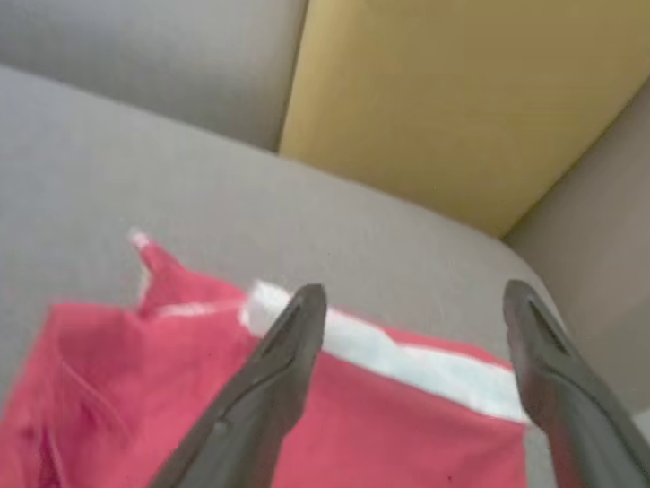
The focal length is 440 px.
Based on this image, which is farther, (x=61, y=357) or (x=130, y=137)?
(x=130, y=137)

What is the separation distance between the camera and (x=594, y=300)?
39.3 centimetres

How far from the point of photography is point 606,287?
38.5 cm

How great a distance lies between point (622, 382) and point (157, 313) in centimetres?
46.1

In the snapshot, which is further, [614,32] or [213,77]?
[213,77]

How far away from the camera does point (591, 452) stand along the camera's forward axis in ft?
0.193

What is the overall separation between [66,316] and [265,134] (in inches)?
15.60

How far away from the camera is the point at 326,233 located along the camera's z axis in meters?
0.344

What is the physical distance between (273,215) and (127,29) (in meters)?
0.280

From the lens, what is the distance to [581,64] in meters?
0.367

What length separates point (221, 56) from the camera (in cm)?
51.2

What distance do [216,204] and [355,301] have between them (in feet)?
0.376

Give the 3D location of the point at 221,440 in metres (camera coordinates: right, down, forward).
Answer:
(-0.016, 0.030, 0.070)

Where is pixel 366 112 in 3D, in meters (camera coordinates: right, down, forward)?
(0.040, -0.125, 0.426)

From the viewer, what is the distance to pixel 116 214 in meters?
0.280

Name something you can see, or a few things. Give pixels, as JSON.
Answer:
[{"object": "garment", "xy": [372, 458]}]

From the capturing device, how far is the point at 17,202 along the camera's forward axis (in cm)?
26.3

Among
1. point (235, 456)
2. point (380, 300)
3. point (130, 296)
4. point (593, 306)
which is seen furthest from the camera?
point (593, 306)
